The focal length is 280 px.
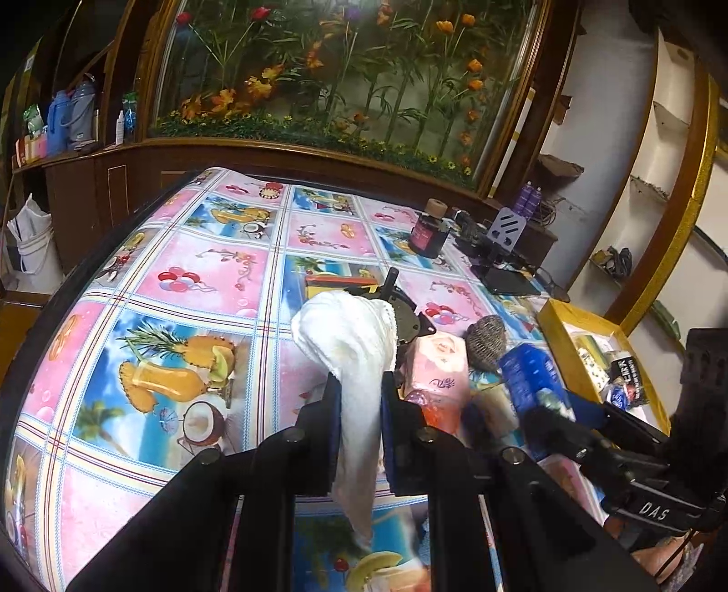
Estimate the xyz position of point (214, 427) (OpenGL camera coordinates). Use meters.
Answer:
(-0.098, -0.080, -0.154)

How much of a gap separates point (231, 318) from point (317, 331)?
0.519 feet

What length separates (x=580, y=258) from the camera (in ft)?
4.247

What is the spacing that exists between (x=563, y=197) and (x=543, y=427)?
1.929 meters

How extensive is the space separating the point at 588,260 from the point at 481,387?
1.322m

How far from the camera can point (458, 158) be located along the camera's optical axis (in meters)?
1.300

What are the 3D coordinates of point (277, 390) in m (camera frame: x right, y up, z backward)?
(-0.063, -0.062, -0.195)

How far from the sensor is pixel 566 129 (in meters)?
1.249

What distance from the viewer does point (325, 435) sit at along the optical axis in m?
0.078

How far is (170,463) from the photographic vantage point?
0.398 feet

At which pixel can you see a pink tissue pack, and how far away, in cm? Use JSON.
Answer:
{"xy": [437, 364], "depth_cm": 22.9}

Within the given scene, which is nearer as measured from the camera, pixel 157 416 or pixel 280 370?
pixel 157 416

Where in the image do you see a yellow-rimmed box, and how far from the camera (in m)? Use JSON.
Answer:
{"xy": [560, 346], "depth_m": 0.324}

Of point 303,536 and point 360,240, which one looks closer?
point 303,536

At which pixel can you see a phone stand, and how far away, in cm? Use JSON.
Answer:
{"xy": [505, 232], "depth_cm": 46.8}

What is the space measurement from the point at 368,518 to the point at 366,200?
2.023 ft

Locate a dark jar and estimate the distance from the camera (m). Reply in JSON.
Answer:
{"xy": [428, 228], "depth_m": 0.427}

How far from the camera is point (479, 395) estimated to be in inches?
9.45

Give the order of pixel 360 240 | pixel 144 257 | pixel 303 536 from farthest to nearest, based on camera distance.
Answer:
pixel 360 240 → pixel 144 257 → pixel 303 536

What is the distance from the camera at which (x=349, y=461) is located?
0.094m

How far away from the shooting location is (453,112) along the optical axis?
3.741 ft

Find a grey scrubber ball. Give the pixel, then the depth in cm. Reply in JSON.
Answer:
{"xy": [489, 342], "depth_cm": 25.2}

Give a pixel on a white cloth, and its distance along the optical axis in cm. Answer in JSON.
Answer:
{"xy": [351, 346], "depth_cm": 10.8}
